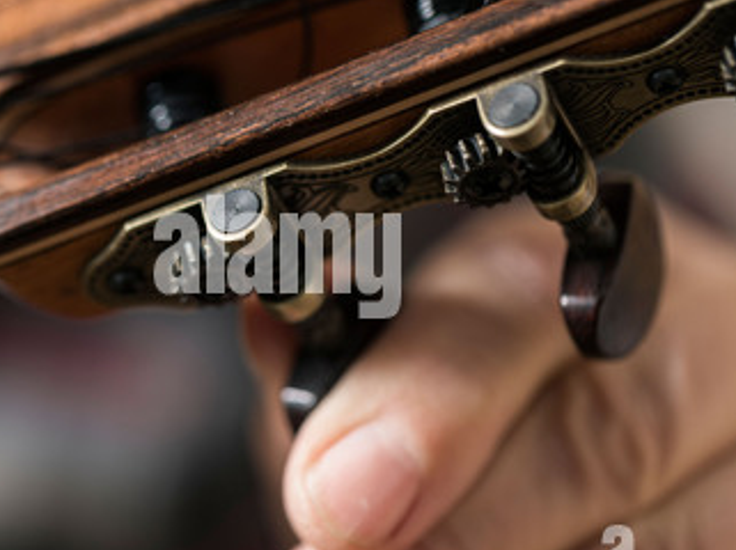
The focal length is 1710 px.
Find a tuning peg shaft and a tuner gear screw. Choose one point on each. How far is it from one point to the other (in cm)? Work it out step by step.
Tuning peg shaft: pixel (585, 221), depth: about 20.5 cm
Tuner gear screw: pixel (482, 173), depth: about 19.1 cm
Gap across the image: about 1.5 cm
Depth gap = 20.5 - 19.1 = 1.4 cm
Distance = sqrt(gap across the image^2 + depth gap^2) = sqrt(1.5^2 + 1.4^2) = 2.1 cm
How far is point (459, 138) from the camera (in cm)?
19.5
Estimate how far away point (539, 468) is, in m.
0.29
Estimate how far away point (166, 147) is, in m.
0.21
